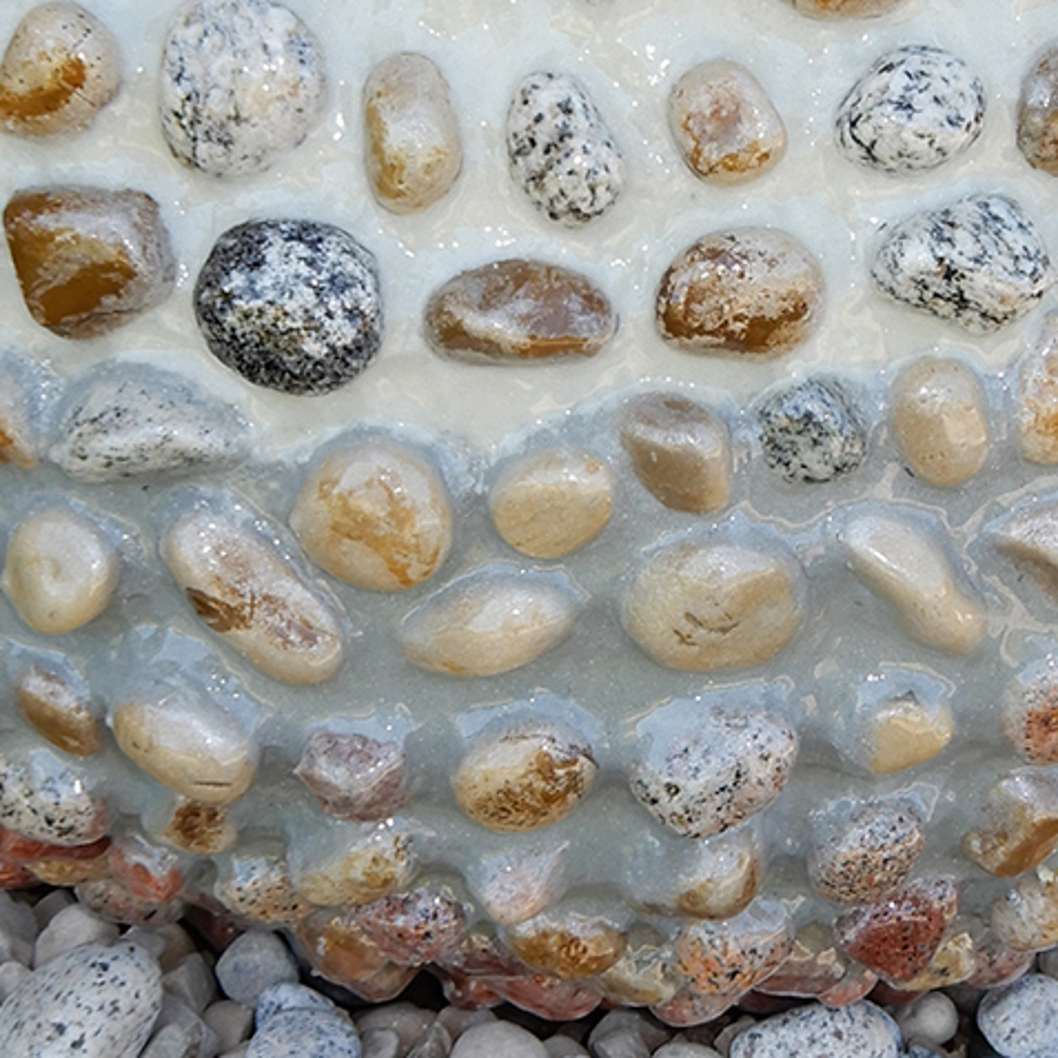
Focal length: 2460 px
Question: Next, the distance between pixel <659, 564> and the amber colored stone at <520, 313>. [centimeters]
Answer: 6.0

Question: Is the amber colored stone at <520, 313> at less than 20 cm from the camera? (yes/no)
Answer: no

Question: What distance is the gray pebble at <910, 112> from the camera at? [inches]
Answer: 18.5

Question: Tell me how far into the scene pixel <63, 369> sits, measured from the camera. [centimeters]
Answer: 49.0

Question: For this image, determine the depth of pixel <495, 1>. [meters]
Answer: 0.470

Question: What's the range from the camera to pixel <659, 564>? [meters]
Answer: 0.494

